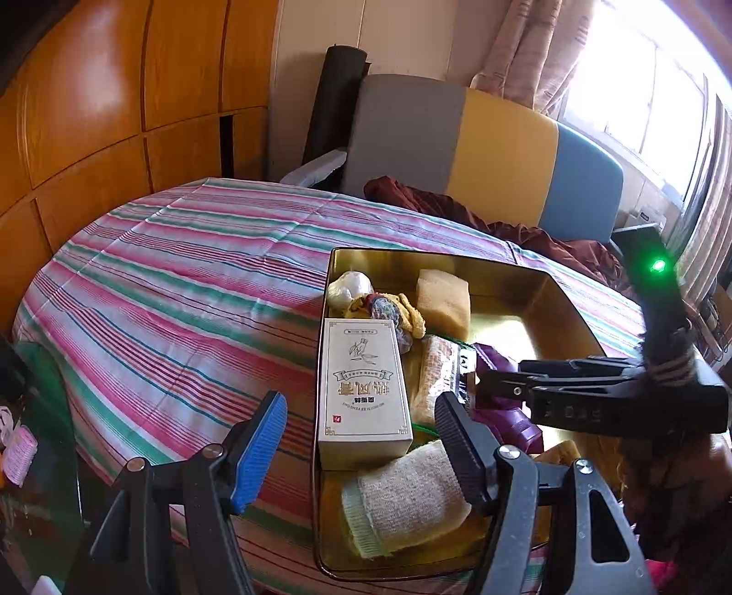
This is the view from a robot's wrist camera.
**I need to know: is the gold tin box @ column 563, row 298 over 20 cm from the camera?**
yep

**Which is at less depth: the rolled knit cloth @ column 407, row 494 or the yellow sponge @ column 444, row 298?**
the rolled knit cloth

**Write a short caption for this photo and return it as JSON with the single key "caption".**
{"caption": "A blue-tipped gripper reaches toward a gold bin of assorted items on a striped cloth."}

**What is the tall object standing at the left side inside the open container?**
It is a pale cardboard-style box with a line drawing and East Asian characters on its front.

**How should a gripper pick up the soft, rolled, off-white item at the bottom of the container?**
Pinch it gently around the middle and lift.

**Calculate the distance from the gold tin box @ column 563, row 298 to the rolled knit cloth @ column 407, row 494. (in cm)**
about 28.3 cm

